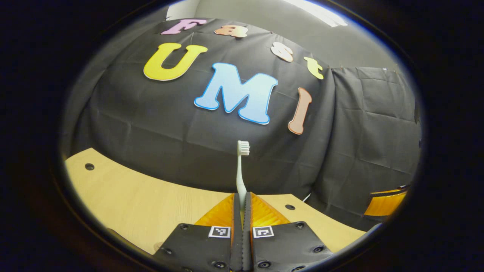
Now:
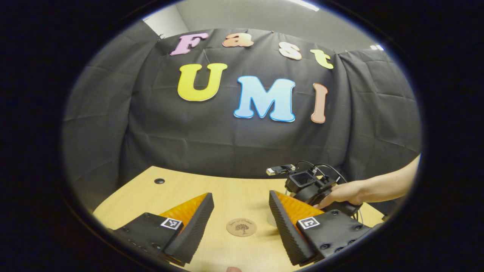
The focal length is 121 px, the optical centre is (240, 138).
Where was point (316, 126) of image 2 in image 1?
[292, 136]
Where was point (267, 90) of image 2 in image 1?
[242, 82]
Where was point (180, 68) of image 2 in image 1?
[160, 45]
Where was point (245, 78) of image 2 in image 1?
[222, 65]
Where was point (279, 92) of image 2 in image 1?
[256, 87]
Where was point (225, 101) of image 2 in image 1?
[190, 85]
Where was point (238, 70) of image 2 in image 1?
[217, 57]
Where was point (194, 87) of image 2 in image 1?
[162, 65]
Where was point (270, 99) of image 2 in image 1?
[243, 93]
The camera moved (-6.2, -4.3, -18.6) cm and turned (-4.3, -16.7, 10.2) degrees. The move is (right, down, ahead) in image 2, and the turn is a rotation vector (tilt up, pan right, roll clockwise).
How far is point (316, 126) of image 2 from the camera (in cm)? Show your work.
Same point in image 1: (292, 136)
Lens distortion: too large to triangulate
Depth ≈ 78.1 cm
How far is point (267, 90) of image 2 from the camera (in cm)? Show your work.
Same point in image 1: (242, 82)
Lens distortion: too large to triangulate
Depth ≈ 76.9 cm
